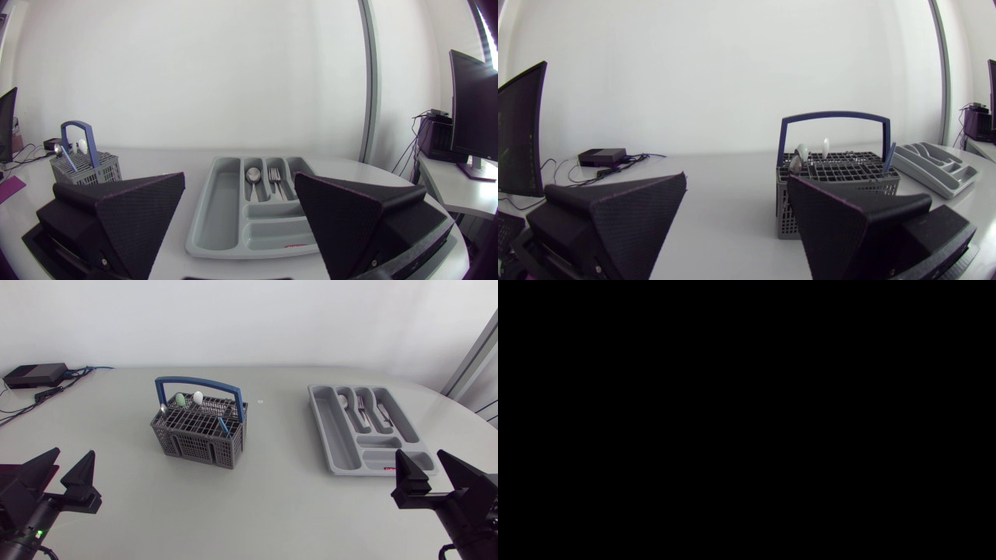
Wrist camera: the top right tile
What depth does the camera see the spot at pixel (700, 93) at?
752 millimetres.
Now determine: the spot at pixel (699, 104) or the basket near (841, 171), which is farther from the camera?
The spot at pixel (699, 104).
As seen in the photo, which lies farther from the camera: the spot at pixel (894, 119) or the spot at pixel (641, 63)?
The spot at pixel (894, 119).
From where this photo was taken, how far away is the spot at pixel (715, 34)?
696 millimetres.
